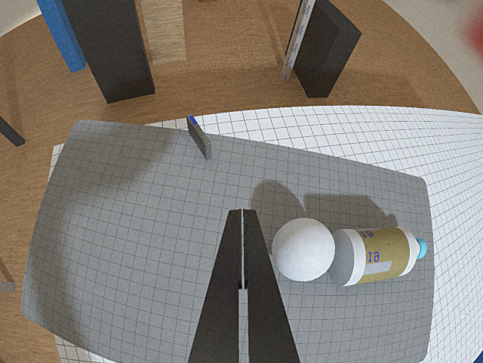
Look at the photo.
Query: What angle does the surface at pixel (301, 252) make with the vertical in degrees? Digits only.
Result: 65
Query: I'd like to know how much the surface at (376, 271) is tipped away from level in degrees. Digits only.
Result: 39
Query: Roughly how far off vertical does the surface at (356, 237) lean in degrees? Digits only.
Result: 55
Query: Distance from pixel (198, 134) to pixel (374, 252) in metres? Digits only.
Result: 0.25
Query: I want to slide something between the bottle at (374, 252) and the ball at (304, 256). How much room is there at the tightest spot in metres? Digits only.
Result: 0.01
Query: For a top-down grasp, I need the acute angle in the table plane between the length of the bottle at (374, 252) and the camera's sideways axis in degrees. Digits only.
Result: 1
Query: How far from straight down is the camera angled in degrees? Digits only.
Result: 23
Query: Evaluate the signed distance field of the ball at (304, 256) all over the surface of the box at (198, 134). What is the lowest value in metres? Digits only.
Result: 0.13
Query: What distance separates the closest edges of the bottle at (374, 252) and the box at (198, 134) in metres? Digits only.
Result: 0.18
